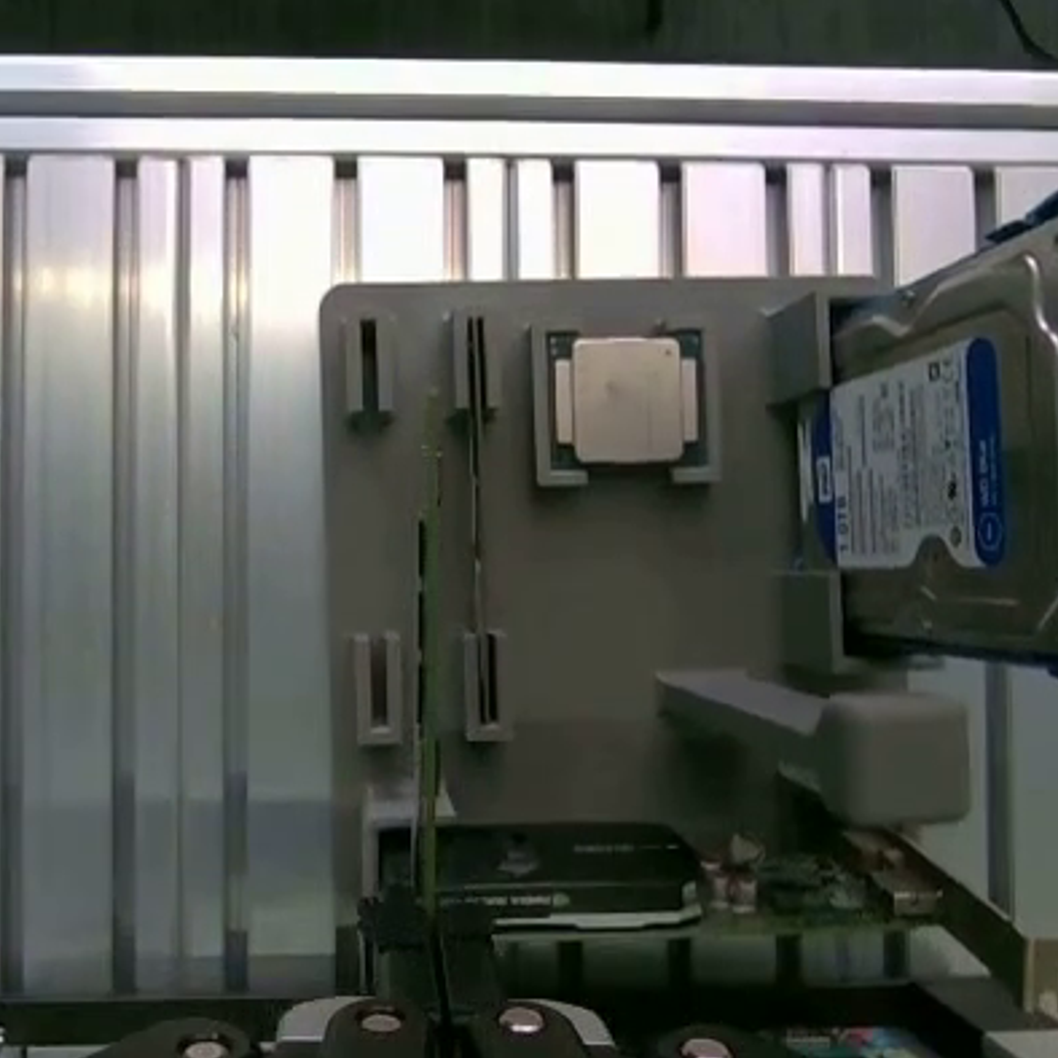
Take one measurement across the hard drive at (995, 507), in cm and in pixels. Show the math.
Real size ≈ 10.2 cm
Opposite edges: (992, 249), (997, 654)
Apparent size = √((997 − 992)² + (654 − 249)²) = 405 px
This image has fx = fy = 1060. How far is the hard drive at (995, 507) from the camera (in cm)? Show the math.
Distance = focal length × real size ÷ apparent size = 1060 × 10.2 ÷ 405 = 26.7 cm
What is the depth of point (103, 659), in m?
0.38
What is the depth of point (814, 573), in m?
0.35
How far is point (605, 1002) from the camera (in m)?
0.37
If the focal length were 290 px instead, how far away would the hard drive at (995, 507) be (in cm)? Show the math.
Distance = focal length × real size ÷ apparent size = 290 × 10.2 ÷ 405 = 7.3 cm
